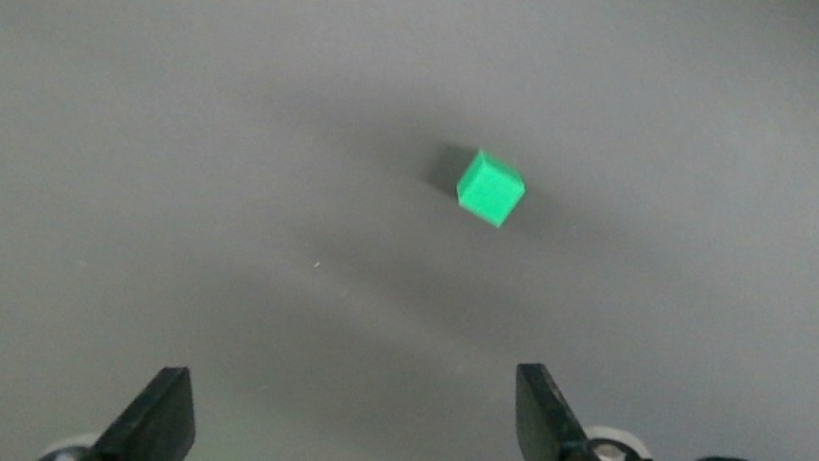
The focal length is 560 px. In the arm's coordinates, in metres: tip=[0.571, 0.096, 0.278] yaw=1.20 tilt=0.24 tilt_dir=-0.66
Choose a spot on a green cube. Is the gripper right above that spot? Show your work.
Green cube: pixel (490, 189)
Spot straight below the gripper: (402, 156)
Error right in the image ≈ 0.066 m
Error up in the image ≈ -0.018 m
Image right, in the arm's axes = (cos(yaw), sin(yaw)) = (cos(1.20), sin(1.20)) = (0.362, 0.932)
Image up, in the arm's axes = (-sin(yaw), cos(yaw)) = (-0.932, 0.362)
Move = error right × image right + error up × image up = 0.066 × (0.362, 0.932) + (-0.018) × (-0.932, 0.362) = (0.041, 0.055) m
Goal = tip + move = (0.571, 0.096) + (0.041, 0.055) = (0.612, 0.151) m
Distance to move = √(0.041² + 0.055²) = 0.069 m
Lined up (within 0.02 m)? 0.069 ≥ 0.02, so no
